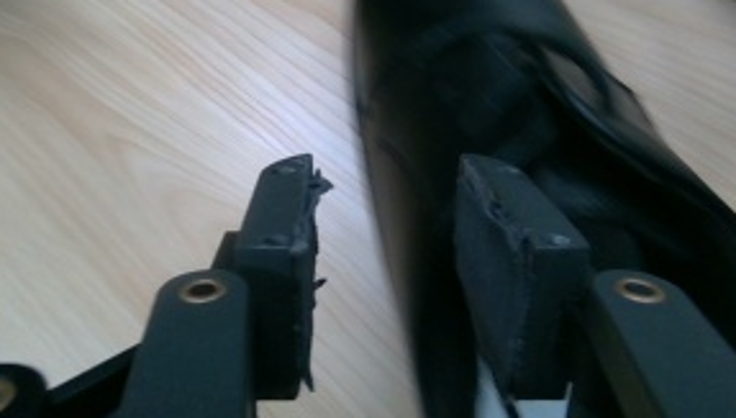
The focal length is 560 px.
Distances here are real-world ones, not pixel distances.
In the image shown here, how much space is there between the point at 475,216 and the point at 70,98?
0.864 feet

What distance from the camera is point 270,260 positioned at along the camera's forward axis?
7.5 centimetres

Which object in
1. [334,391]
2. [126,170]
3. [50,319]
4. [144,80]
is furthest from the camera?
[144,80]

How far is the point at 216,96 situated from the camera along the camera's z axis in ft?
0.873

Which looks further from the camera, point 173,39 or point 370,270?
point 173,39

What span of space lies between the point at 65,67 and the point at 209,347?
0.288 m

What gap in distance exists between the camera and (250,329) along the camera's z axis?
0.066m

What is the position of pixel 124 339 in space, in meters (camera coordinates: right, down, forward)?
(-0.097, 0.052, 0.222)

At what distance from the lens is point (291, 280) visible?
0.247 ft

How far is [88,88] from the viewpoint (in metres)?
0.281

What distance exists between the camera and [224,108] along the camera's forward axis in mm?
262

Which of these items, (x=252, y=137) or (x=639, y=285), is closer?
(x=639, y=285)

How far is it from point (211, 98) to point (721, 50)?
8.93 inches

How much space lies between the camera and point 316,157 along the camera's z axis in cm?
24.3

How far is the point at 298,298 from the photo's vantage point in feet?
0.251

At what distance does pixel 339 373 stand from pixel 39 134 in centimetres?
19.7

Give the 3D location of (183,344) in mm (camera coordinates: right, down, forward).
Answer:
(-20, 15, 61)
